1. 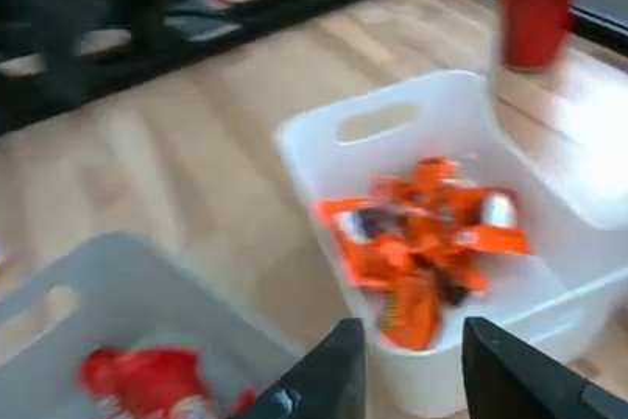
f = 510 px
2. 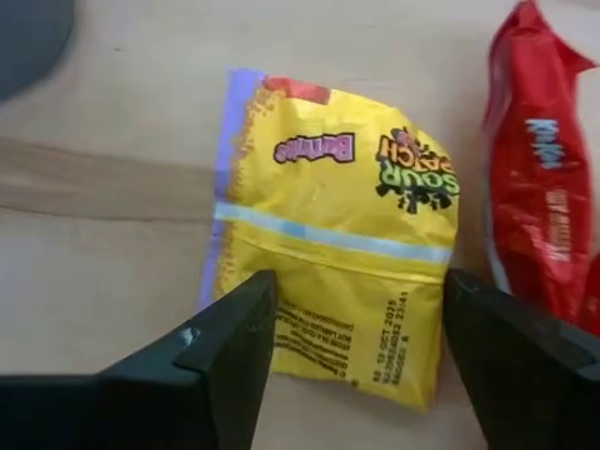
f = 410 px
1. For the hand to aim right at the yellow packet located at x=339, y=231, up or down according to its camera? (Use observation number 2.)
up
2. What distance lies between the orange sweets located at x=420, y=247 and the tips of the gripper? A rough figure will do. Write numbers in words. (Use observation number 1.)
eight inches
